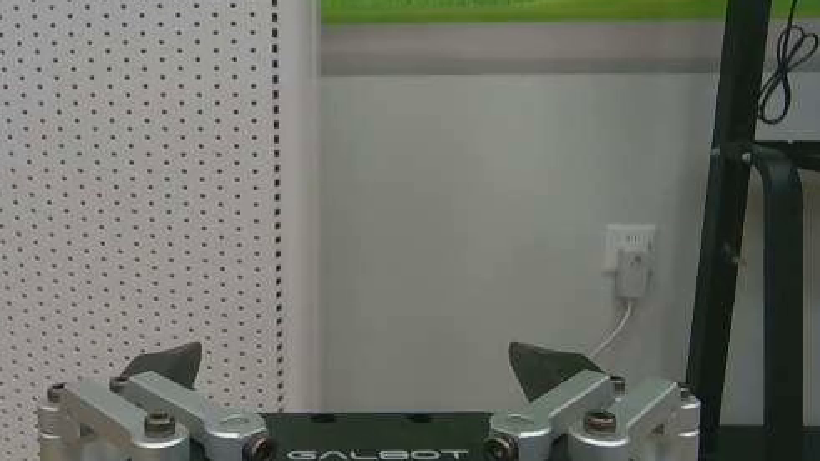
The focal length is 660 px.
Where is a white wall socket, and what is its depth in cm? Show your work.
Location: (623, 236)
Endpoints: (605, 248), (653, 248)
Size in the image = 653 - 605 = 48 px
True size ~ 7.9 cm
Depth = focal length * true size / size in the image = 660 * 7.9 / 48 = 108.6 cm
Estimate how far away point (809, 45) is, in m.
1.050
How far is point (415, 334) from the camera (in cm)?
120.2
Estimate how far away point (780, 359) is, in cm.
85.7
